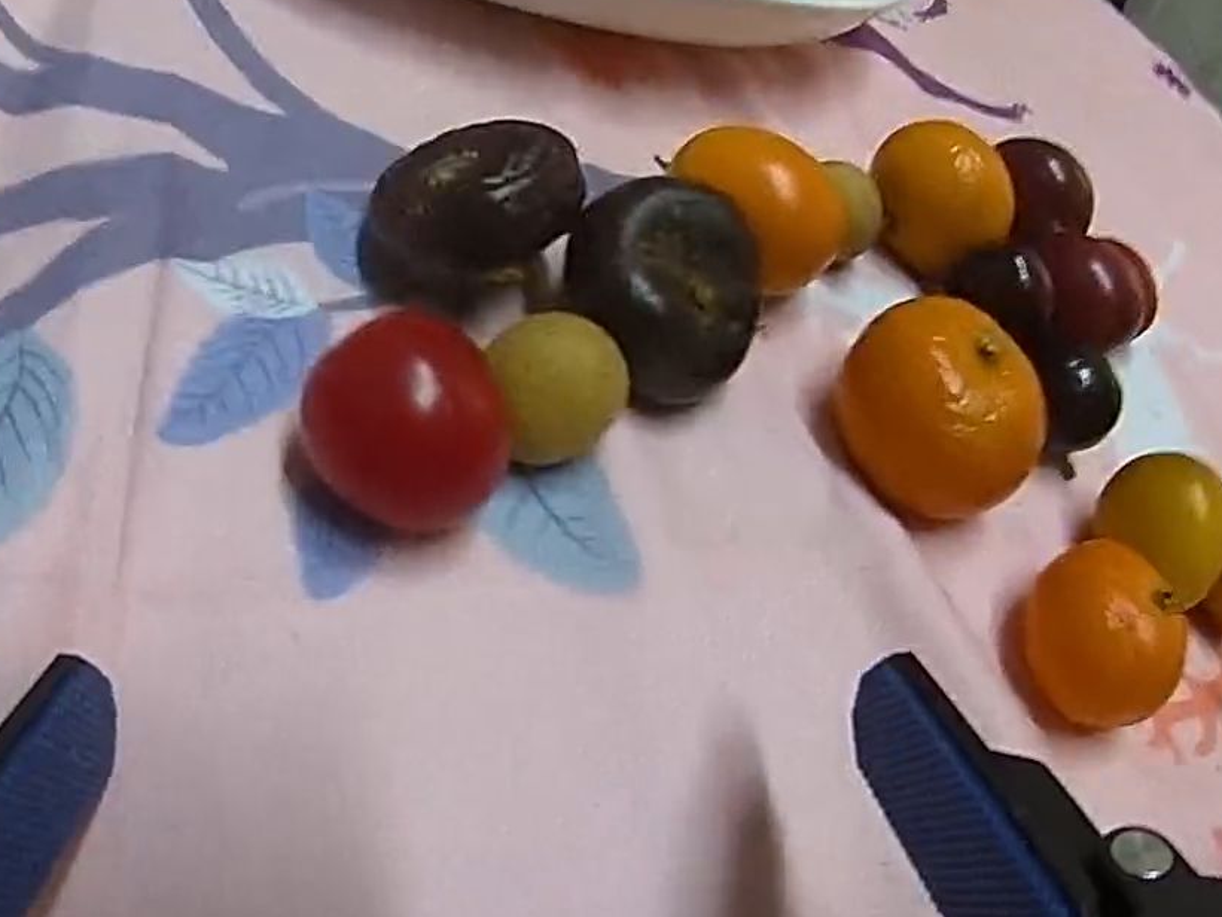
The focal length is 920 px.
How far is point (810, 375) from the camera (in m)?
0.187
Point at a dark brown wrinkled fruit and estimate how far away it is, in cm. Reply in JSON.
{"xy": [468, 204], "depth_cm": 15.5}
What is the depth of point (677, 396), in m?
0.166
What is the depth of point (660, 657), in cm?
14.1
